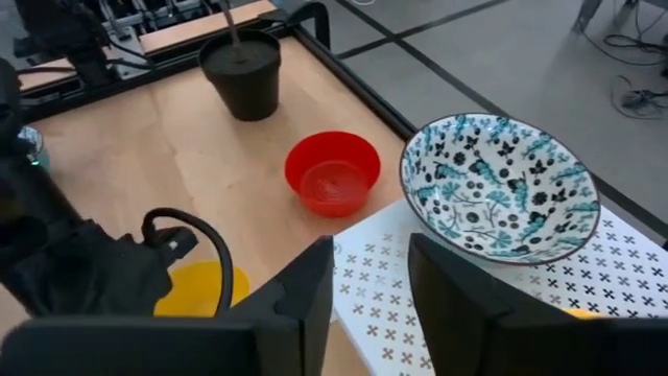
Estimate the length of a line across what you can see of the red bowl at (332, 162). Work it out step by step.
Real size ~ 11.2 cm
Edges: (291, 151), (369, 190)
Size in pixels = sqrt((369 - 291)**2 + (190 - 151)**2) = 87 px
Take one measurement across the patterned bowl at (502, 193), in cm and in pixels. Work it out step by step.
Real size ~ 10.0 cm
Edges: (476, 255), (523, 123)
Size in pixels = sqrt((523 - 476)**2 + (255 - 123)**2) = 140 px
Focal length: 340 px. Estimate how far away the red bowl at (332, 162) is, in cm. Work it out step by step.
Depth = focal length * real size / size in pixels = 340 * 11.2 / 87 = 43.8 cm
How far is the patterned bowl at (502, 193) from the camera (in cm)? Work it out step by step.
Depth = focal length * real size / size in pixels = 340 * 10.0 / 140 = 24.3 cm
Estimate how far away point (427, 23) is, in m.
2.346
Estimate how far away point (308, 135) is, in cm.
51.3
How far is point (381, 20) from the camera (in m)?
2.403
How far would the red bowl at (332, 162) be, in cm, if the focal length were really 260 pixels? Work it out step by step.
Depth = focal length * real size / size in pixels = 260 * 11.2 / 87 = 33.5 cm
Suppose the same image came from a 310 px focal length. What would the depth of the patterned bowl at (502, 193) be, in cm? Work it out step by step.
Depth = focal length * real size / size in pixels = 310 * 10.0 / 140 = 22.1 cm
